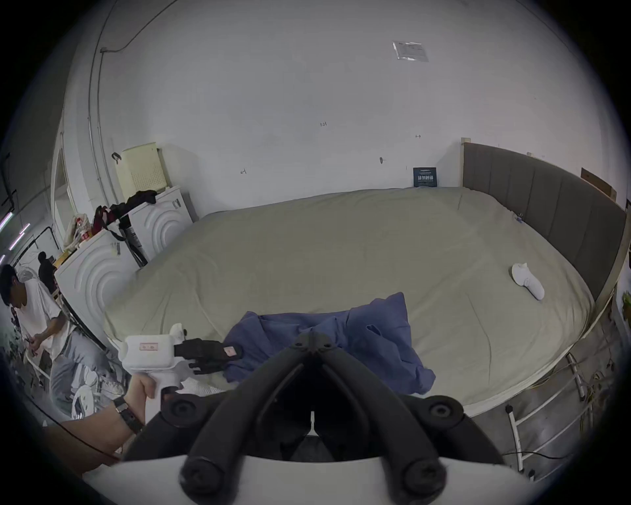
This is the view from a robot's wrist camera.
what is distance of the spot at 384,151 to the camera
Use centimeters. 105.9 cm.
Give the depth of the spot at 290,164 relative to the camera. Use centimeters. 119.6 cm.
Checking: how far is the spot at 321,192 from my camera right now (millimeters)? 1277 mm.
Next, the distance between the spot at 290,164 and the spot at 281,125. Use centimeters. 28.8 cm.
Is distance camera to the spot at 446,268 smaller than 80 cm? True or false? True.
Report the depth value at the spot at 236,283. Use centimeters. 53.6 cm.
